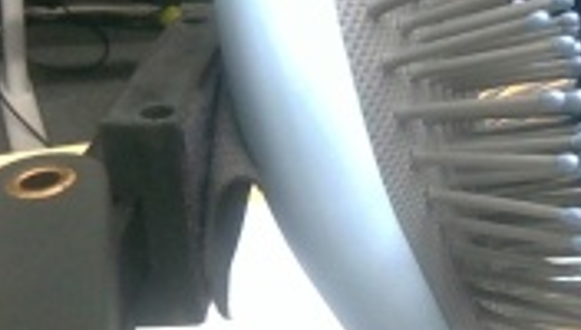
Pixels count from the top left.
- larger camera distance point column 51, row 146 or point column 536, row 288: point column 51, row 146
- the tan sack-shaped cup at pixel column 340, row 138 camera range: not in this picture
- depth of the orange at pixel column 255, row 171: not in this picture
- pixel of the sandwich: not in view
